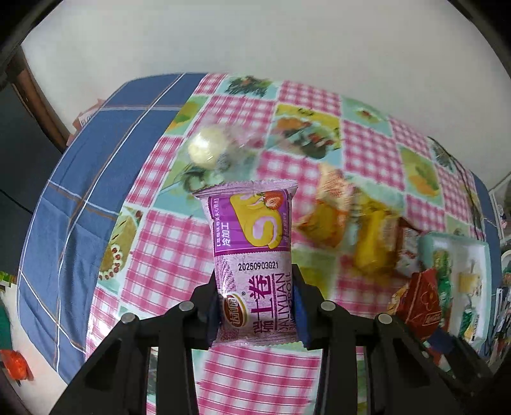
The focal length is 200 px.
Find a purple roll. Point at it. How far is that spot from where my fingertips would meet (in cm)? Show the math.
Where the fingertips would meet: at (254, 270), depth ≈ 13.1 cm
Purple roll: at (254, 255), depth ≈ 9.3 cm
Ahead = object depth - fingertip depth = 9.3 - 13.1 = -3.8 cm
Right of the fingertips ≈ 0.0 cm
Down from the fingertips ≈ -1.7 cm
Straight-line distance = √(ahead² + right² + down²) = √((-3.8)² + 0.0² + (-1.7)²) = 4.2 cm
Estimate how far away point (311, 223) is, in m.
0.200
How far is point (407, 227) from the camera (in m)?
0.207
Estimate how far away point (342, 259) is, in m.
0.215
